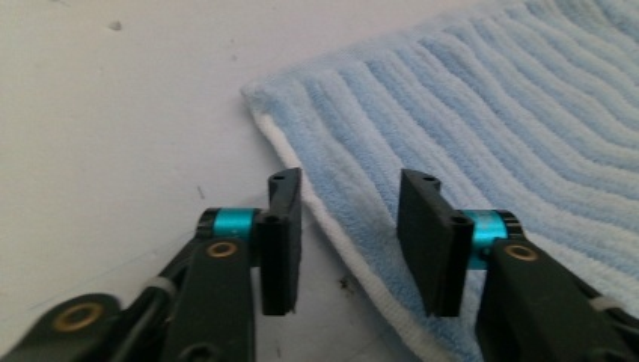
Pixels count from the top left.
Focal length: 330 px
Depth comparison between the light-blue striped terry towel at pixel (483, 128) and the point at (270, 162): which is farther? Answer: The light-blue striped terry towel at pixel (483, 128).
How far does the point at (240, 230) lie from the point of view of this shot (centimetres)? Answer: Around 7.4 cm.
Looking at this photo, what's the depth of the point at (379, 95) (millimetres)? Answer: Around 146 mm.
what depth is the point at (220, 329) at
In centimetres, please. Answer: Around 4.8 cm.
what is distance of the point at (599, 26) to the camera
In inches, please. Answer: Around 7.9 in.
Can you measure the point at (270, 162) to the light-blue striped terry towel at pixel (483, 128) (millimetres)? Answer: Around 94 mm.
